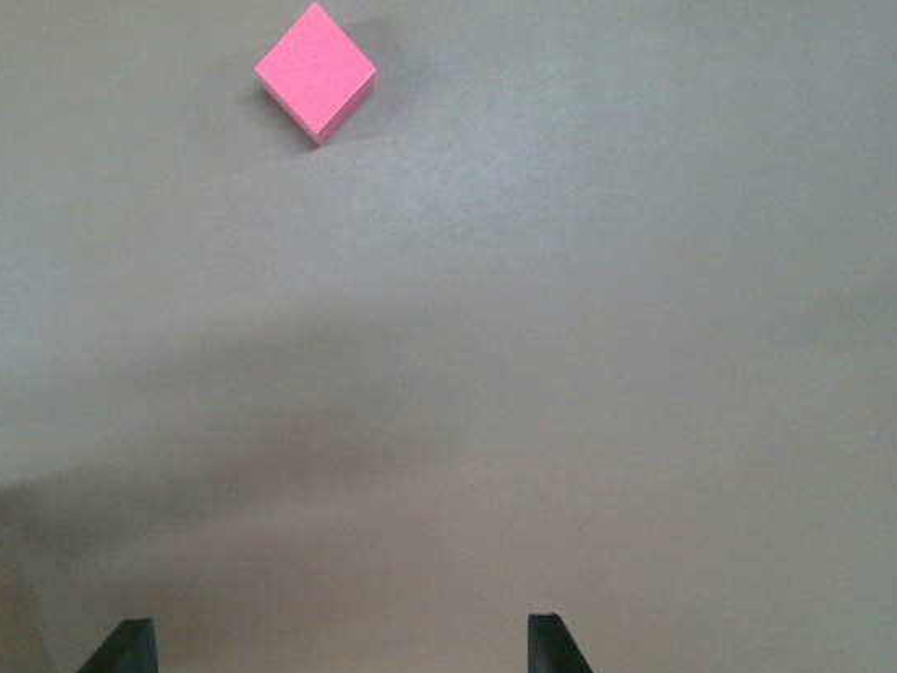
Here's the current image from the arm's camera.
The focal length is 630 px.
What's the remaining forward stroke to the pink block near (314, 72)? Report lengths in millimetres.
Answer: 289 millimetres ahead.
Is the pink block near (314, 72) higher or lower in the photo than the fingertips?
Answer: In the photo, the pink block near (314, 72) appears higher than the fingertips.
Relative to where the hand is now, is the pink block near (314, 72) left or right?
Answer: For the pink block near (314, 72), it's left.
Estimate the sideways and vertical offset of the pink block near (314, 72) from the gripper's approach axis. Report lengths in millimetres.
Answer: Move the gripper 35 millimetres to the left and 244 millimetres up.
